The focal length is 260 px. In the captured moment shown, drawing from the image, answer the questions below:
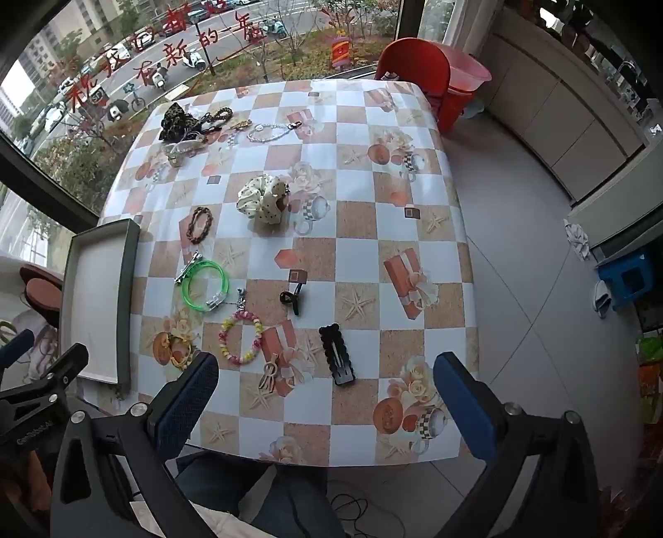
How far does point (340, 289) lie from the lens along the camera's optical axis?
0.36 m

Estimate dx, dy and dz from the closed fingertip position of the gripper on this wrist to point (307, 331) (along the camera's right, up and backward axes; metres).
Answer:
(-0.025, -0.029, -0.213)

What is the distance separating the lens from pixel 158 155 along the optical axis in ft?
1.43

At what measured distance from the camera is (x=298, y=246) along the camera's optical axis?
374 mm

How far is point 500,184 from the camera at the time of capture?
106.7cm

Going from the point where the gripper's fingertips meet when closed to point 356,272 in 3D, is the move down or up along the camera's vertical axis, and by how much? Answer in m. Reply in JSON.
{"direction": "up", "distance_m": 0.051}

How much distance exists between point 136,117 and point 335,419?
116.09 inches

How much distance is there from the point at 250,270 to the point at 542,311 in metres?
1.29

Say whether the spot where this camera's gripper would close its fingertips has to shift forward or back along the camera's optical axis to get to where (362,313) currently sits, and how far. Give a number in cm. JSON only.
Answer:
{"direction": "forward", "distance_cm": 21.8}

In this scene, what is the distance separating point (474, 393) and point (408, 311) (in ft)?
0.91

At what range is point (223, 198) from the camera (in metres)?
0.40

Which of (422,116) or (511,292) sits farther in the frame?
(511,292)

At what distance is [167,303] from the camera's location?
0.35 meters

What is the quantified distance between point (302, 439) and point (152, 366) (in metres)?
0.26

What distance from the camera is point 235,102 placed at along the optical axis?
0.48 meters

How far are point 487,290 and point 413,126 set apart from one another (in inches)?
31.30

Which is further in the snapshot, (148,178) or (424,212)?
(148,178)

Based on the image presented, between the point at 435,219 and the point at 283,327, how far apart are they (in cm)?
28.8

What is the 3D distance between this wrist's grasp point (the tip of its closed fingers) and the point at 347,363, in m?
0.21

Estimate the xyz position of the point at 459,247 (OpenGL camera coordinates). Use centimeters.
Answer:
(21.2, 5.5, -36.0)

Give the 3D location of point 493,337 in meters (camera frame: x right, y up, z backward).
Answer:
(0.701, -0.230, -0.879)

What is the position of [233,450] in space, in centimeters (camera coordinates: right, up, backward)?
(-13.2, -24.2, -29.4)

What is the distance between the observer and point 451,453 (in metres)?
0.28

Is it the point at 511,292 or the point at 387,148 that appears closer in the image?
the point at 387,148

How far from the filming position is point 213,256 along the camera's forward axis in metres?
0.37

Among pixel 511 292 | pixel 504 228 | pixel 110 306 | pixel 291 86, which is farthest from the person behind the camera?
pixel 504 228

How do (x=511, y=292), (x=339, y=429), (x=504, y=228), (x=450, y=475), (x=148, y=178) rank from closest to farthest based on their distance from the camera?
1. (x=339, y=429)
2. (x=148, y=178)
3. (x=450, y=475)
4. (x=511, y=292)
5. (x=504, y=228)
